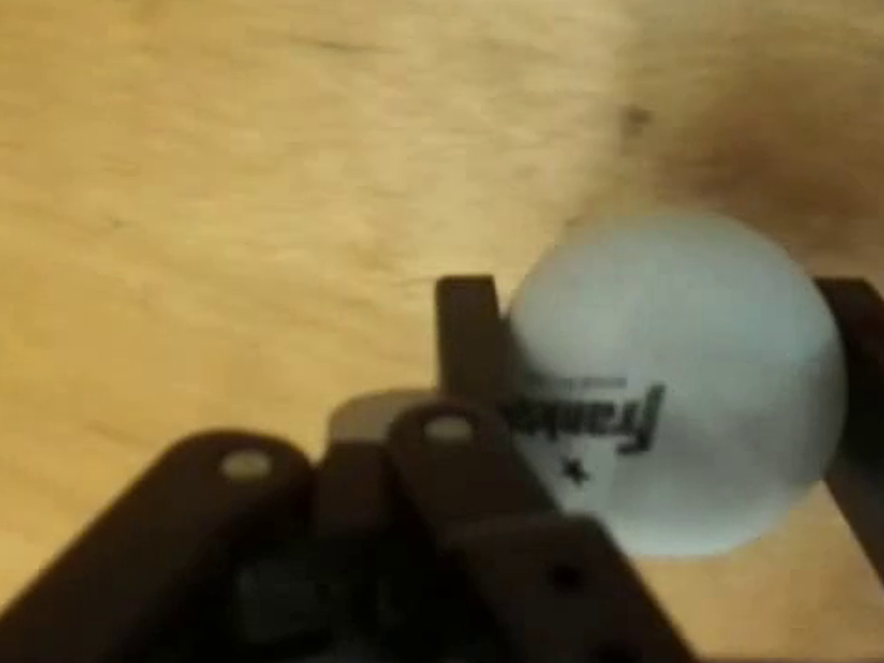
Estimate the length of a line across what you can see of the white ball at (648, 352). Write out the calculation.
Physical span ≈ 3.8 cm
Endpoints: (548, 252), (797, 501)
Apparent span = √((797 - 548)² + (501 - 252)²) = 352 px
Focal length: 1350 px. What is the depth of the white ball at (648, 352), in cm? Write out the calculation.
Distance from the camera = focal length · physical span / apparent span = 1350 · 3.8 / 352 = 14.6 cm
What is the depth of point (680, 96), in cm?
21.3
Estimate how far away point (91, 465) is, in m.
0.266
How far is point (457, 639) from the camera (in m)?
0.102
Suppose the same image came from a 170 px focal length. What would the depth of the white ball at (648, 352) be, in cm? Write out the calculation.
Distance from the camera = focal length · physical span / apparent span = 170 · 3.8 / 352 = 1.8 cm
